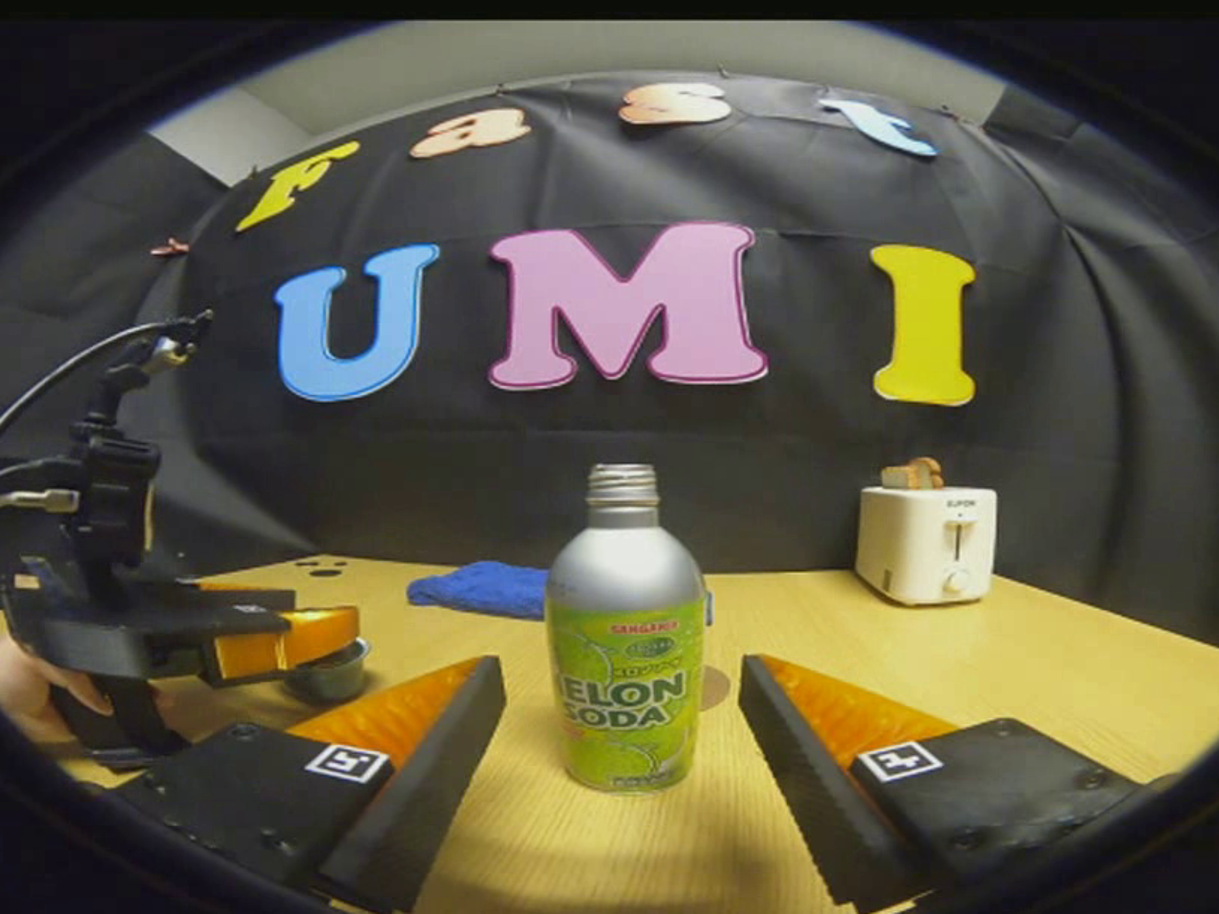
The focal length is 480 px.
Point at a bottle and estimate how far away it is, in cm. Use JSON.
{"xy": [622, 581], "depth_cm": 18.1}
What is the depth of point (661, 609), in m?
0.182
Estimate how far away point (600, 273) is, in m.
0.603
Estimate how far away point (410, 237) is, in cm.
60.2
